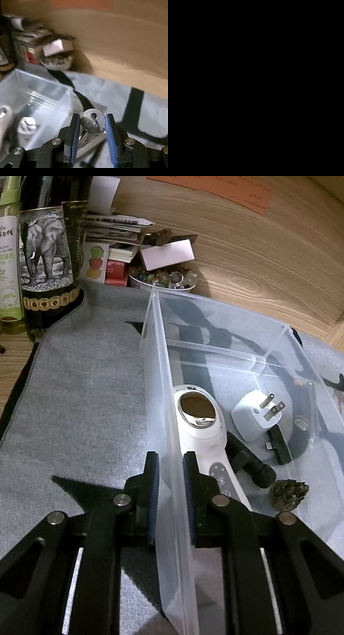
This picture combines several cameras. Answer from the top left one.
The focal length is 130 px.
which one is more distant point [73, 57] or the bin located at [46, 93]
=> point [73, 57]
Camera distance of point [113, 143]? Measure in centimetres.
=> Maybe 7.5 centimetres.
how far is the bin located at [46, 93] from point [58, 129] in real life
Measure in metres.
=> Best guess: 0.087 metres.
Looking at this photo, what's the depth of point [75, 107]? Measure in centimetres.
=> It's 30.3 centimetres away.
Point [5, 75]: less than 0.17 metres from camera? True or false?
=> False.
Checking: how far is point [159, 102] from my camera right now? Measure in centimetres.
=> I'd estimate 30.2 centimetres.
